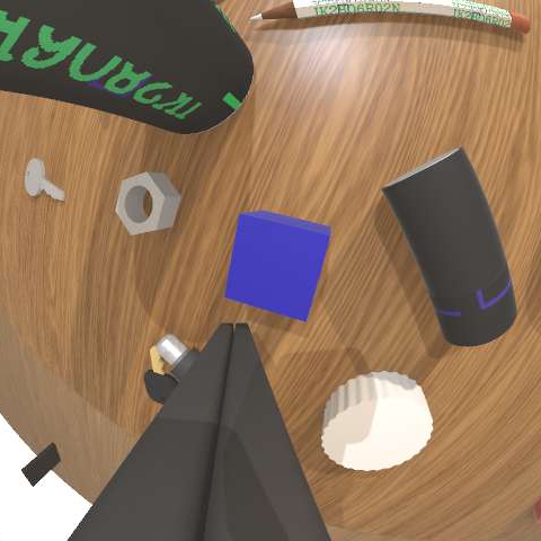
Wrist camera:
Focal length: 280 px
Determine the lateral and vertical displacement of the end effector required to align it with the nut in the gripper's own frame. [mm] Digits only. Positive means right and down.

[-49, -47]

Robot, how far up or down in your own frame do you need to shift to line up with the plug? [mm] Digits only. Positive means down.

22

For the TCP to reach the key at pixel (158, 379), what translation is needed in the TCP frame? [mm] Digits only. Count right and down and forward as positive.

[-50, 53, 19]

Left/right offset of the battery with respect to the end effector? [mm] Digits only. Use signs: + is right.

66

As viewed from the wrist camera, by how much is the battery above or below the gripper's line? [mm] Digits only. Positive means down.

-47

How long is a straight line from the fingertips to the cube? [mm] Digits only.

40

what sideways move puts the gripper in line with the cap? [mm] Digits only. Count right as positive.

61

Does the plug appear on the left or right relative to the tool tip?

left

